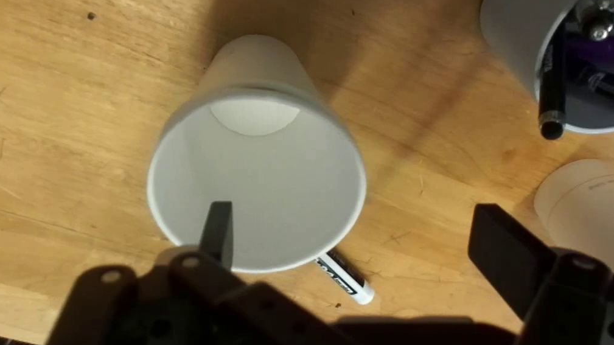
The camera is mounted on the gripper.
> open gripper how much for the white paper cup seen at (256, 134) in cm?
8.4
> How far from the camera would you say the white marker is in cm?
34.0
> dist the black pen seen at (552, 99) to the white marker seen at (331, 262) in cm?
20.5
